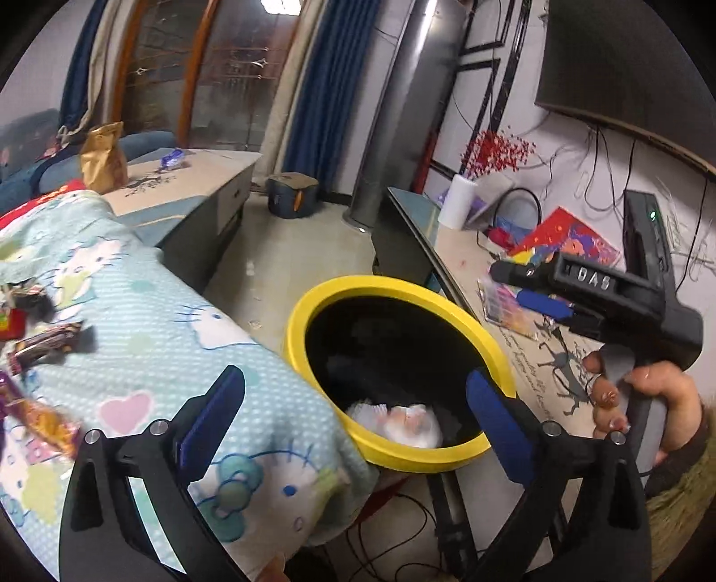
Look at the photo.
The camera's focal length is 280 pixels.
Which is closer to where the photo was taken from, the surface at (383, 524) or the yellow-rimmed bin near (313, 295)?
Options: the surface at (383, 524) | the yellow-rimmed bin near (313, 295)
the yellow-rimmed bin near (313, 295)
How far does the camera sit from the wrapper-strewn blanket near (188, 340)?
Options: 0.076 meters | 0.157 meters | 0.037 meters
0.157 meters
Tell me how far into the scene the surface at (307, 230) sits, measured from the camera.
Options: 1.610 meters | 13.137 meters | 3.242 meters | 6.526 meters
1.610 meters
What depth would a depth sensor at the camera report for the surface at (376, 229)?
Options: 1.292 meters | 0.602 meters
1.292 meters
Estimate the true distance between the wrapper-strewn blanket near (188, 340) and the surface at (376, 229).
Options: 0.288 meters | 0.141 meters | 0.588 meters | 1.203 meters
1.203 meters
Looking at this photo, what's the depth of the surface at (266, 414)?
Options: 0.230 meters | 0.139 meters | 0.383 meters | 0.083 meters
0.139 meters
